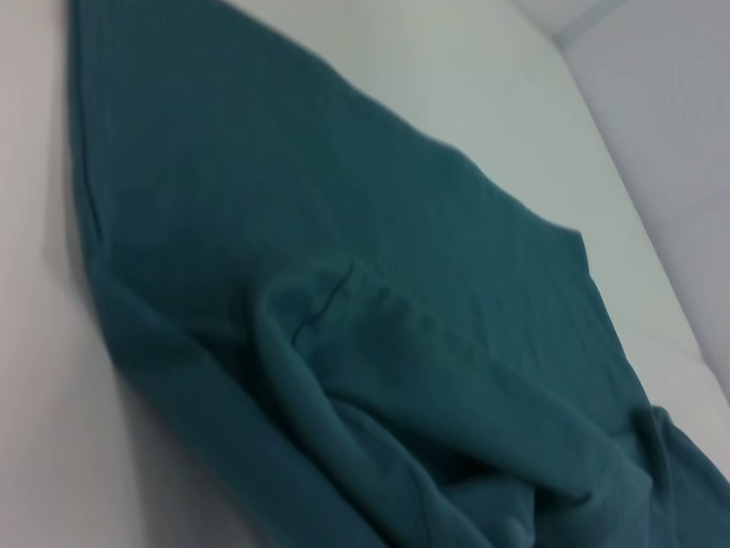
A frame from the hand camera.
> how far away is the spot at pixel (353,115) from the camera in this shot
476 mm
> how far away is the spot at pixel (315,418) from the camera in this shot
291 mm
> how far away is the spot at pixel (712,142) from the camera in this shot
941 mm
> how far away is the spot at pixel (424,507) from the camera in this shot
298 mm
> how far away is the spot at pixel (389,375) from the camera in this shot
359 mm
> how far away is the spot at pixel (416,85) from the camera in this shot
590 mm
